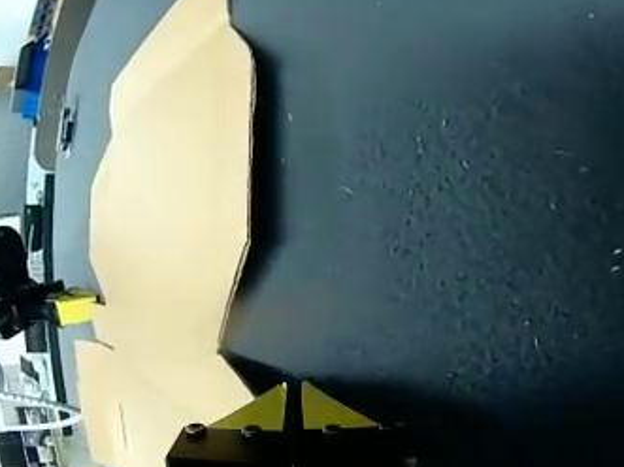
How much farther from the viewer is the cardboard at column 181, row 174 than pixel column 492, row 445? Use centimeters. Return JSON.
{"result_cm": 10.8}
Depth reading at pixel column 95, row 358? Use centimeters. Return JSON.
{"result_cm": 31.8}
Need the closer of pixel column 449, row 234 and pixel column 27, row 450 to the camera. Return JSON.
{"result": "pixel column 449, row 234"}
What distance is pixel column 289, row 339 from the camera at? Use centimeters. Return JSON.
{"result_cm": 11.7}
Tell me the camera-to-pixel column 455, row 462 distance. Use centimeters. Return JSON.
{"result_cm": 7.4}
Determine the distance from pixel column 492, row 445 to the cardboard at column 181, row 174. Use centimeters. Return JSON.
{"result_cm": 16.2}
